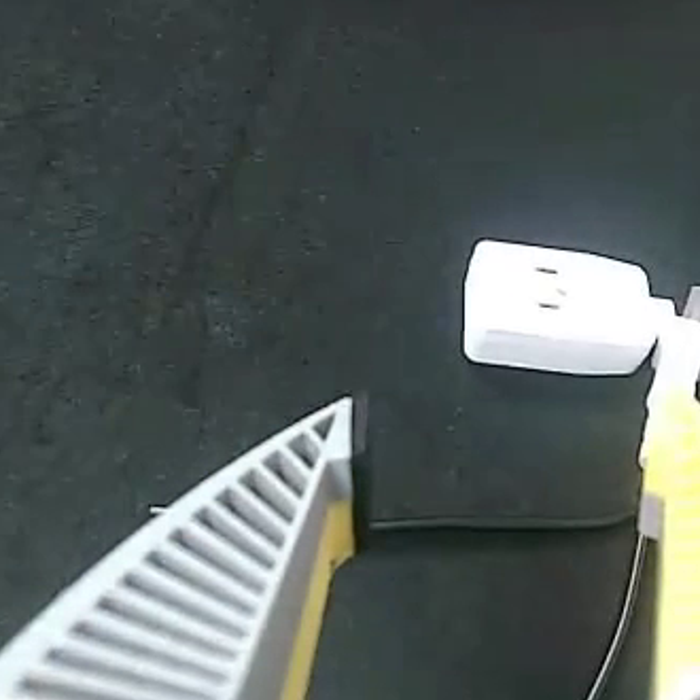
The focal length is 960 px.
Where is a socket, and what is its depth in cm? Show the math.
Position in the image: (556, 312)
Endpoints: (464, 299), (662, 323)
Apparent size = sqrt((662 - 464)**2 + (323 - 299)**2) = 199 px
Actual size ~ 5.3 cm
Depth = focal length * actual size / apparent size = 960 * 5.3 / 199 = 25.6 cm
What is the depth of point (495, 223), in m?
0.291
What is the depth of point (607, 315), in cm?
25.2
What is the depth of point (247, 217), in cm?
28.0
